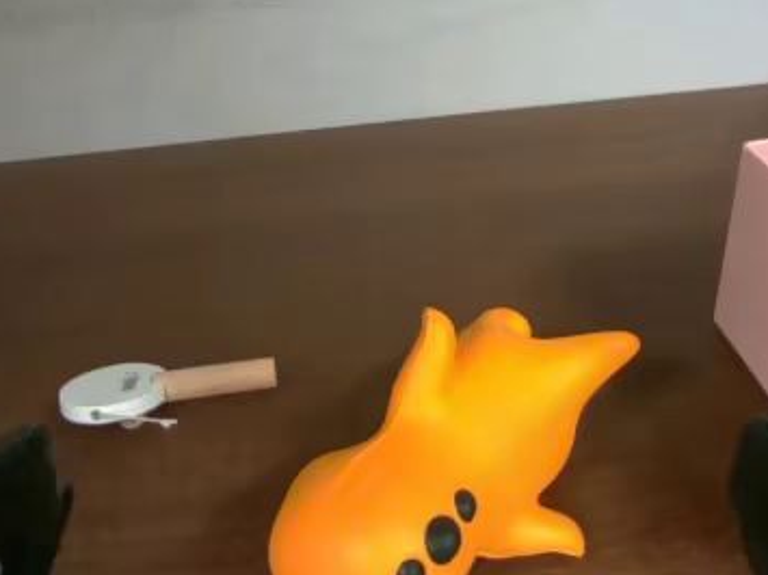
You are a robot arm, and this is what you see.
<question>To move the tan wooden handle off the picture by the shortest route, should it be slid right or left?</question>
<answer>left</answer>
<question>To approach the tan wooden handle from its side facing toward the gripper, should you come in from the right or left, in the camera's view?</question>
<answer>right</answer>
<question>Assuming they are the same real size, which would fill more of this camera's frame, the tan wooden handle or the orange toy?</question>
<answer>the orange toy</answer>
